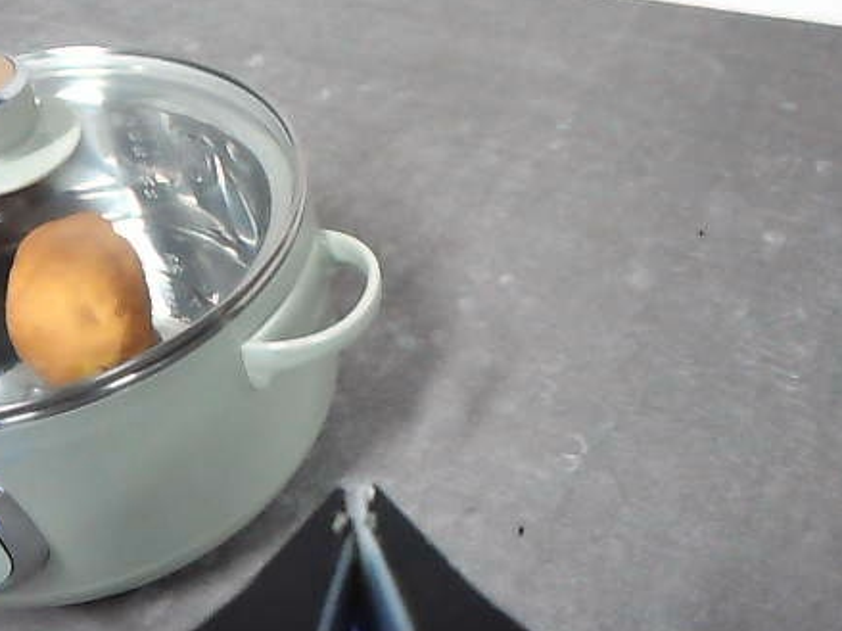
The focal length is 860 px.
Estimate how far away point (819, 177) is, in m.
0.54
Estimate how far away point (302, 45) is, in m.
0.71
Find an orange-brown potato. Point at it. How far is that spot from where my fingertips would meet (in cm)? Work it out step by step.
Where the fingertips would meet: pixel (355, 509), depth ~ 13.4 cm
Orange-brown potato: pixel (79, 321), depth ~ 36.6 cm
Ahead = object depth - fingertip depth = 36.6 - 13.4 = 23.2 cm
Right of the fingertips ~ -11.7 cm
Down from the fingertips ~ -3.5 cm
Total distance = sqrt(ahead**2 + right**2 + down**2) = sqrt(23.2**2 + (-11.7)**2 + (-3.5)**2) = 26.2 cm
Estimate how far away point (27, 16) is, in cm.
78.5
